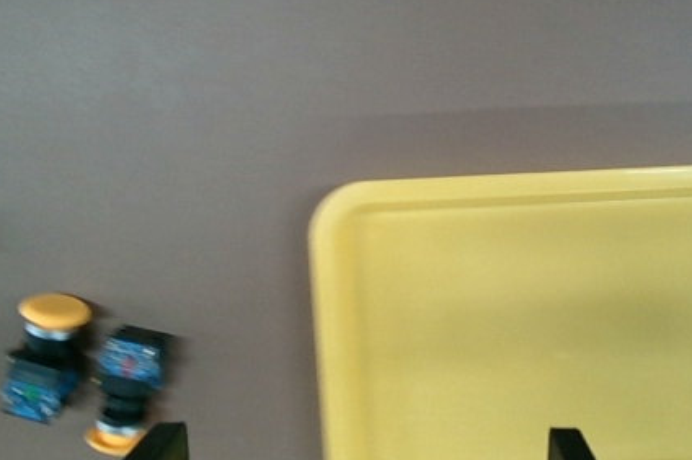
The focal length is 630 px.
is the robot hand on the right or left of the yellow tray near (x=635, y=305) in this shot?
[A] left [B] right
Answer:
[A]
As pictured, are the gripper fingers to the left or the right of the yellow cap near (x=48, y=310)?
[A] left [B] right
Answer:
[B]
